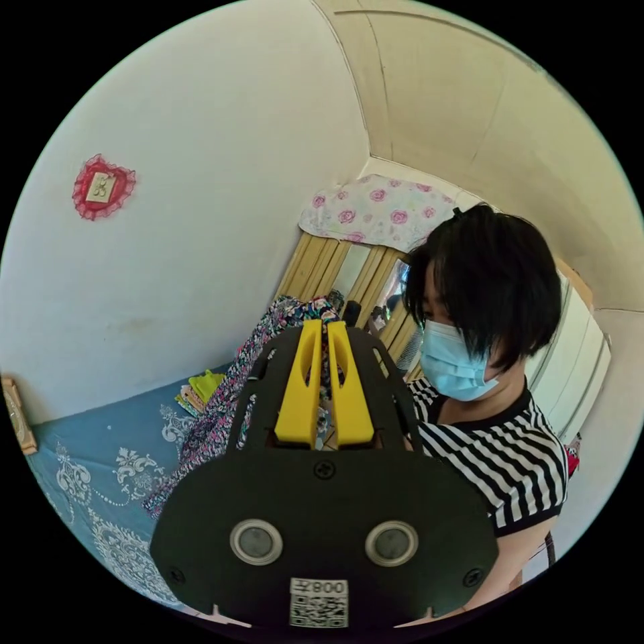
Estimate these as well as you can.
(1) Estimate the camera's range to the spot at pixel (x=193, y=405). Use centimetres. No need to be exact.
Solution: Maybe 109 centimetres.
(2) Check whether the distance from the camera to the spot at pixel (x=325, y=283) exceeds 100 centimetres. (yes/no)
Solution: Yes.
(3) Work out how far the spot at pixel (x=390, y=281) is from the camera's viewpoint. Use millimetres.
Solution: Roughly 1456 millimetres from the viewpoint.
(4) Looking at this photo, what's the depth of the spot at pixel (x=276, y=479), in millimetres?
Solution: Roughly 44 millimetres.
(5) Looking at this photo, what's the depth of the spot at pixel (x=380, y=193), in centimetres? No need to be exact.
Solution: Looks like 134 centimetres.
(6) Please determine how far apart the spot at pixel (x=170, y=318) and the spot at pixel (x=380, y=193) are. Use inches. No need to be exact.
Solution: roughly 74 inches
